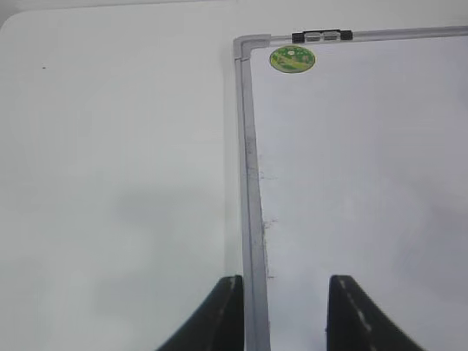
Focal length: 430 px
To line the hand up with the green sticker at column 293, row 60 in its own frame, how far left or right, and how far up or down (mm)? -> 13 mm right; 41 mm up.
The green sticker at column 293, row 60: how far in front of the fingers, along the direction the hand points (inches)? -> About 17.5 in.
